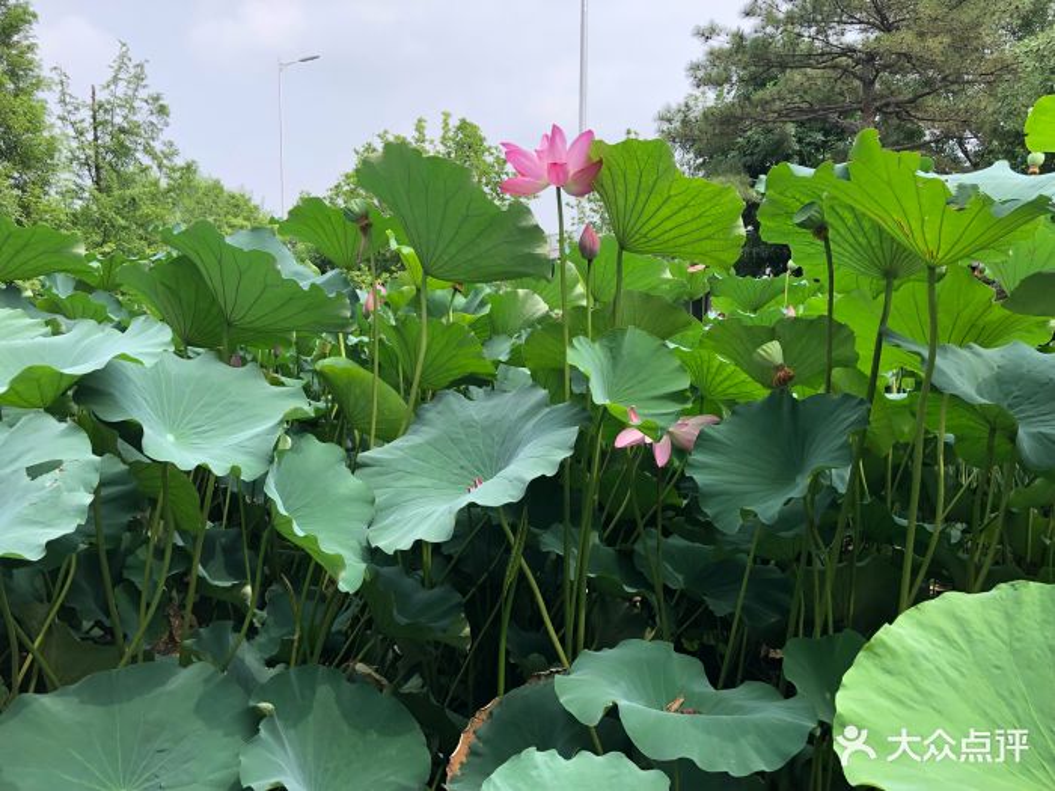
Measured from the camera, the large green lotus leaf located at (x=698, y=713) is 6.7 feet away.
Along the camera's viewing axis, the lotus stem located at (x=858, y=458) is 7.3 feet out.
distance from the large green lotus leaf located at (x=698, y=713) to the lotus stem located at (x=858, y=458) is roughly 1.9 feet
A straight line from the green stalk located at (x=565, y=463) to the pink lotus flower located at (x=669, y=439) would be 0.8 feet long.
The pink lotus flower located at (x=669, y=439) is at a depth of 7.8 feet.
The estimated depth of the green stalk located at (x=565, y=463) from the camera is 7.6 feet.
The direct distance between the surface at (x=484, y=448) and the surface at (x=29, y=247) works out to 4.2 feet.
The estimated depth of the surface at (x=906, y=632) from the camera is 5.5 feet.
